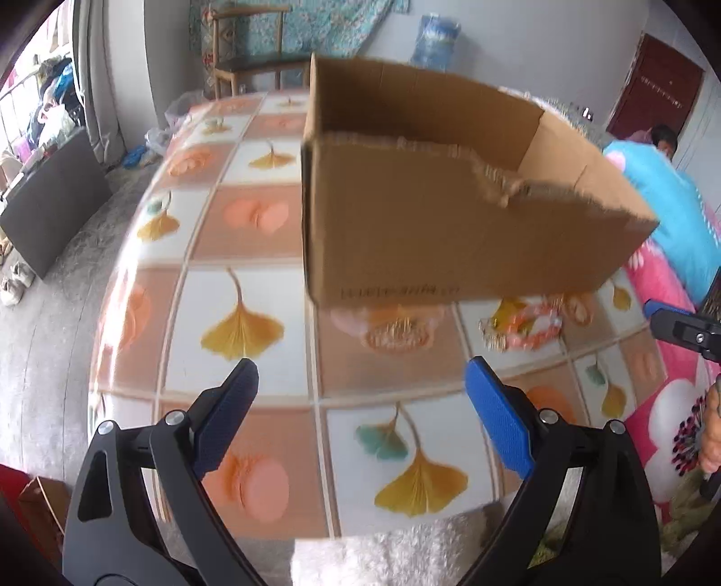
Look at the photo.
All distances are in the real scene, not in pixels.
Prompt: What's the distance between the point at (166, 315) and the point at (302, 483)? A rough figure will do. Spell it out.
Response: one hundred thirty-five millimetres

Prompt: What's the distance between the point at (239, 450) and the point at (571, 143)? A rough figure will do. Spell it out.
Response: four hundred twenty-four millimetres

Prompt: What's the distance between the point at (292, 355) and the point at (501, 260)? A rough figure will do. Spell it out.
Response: one hundred thirty-five millimetres

